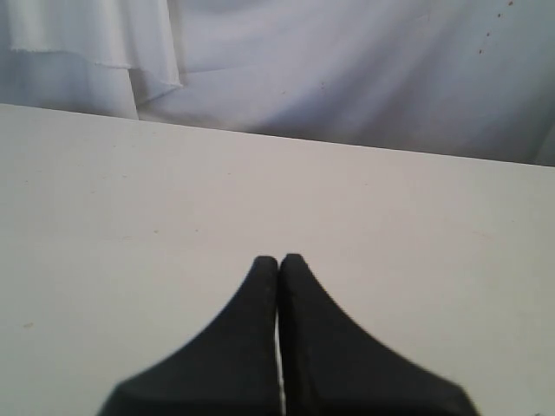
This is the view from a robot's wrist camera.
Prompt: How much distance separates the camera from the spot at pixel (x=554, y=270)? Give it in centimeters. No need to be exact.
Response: 45 centimeters.

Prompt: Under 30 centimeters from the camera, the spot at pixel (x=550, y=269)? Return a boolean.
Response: False

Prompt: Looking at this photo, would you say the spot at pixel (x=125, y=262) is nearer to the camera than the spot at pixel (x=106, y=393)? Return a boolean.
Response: False

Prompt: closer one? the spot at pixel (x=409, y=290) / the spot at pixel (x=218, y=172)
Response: The spot at pixel (x=409, y=290).

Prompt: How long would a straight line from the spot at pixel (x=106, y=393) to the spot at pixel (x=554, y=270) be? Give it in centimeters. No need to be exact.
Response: 44 centimeters.

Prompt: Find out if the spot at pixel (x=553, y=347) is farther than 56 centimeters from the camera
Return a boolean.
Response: False

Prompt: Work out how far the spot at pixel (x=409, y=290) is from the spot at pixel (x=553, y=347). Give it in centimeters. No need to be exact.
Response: 12 centimeters.

